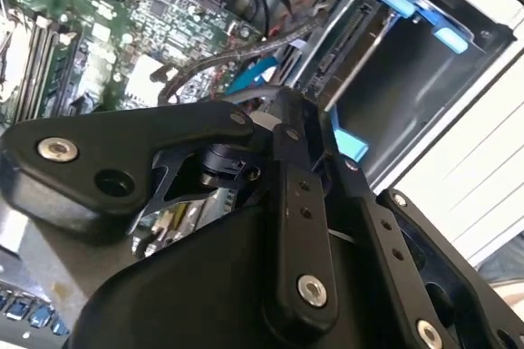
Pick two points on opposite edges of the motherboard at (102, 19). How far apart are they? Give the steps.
Real span ≈ 19.5 cm
Edges: (17, 19), (240, 19)
Apparent span = 240 - 17 = 223 px
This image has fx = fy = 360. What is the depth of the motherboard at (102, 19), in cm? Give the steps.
Distance from the camera = focal length · real span / apparent span = 360 · 19.5 / 223 = 31.5 cm
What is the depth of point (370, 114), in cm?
25.0
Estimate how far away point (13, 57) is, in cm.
32.4
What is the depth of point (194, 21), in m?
0.302
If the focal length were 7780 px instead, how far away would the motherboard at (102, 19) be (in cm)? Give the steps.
Distance from the camera = focal length · real span / apparent span = 7780 · 19.5 / 223 = 680.3 cm
